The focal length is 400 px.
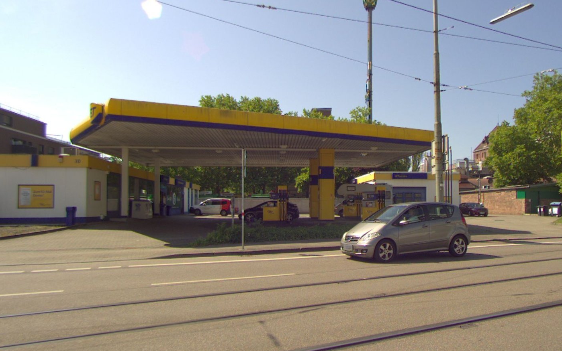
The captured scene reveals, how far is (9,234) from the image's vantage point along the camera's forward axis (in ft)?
54.6

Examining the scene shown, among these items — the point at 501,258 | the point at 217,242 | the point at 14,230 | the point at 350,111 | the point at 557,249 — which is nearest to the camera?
the point at 501,258

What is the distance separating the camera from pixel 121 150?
25.5m

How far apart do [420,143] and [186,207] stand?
31124mm

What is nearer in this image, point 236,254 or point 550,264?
point 550,264

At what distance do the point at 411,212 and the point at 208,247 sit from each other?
6922mm

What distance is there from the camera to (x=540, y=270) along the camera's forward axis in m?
8.25

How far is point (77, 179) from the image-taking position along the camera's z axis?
22.1 m

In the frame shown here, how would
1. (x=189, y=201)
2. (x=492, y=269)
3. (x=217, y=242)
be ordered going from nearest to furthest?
(x=492, y=269) → (x=217, y=242) → (x=189, y=201)

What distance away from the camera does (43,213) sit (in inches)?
864

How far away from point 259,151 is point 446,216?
19011mm

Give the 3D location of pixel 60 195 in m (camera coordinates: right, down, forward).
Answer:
(-11.65, 1.03, 22.00)

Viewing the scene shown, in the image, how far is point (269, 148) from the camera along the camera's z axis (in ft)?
89.6

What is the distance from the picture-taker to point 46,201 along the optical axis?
72.1 feet

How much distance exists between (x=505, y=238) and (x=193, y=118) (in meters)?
14.8

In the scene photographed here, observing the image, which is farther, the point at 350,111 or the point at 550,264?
the point at 350,111

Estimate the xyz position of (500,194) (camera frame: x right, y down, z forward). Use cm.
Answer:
(2792, 229, 4822)

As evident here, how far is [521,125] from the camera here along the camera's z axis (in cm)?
4797

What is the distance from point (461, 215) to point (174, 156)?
85.1 ft

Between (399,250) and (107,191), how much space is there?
800 inches

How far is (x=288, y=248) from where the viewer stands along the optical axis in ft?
44.8

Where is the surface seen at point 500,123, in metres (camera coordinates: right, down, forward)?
(31.10, -7.10, 54.20)

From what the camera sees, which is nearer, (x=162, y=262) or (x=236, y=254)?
(x=162, y=262)
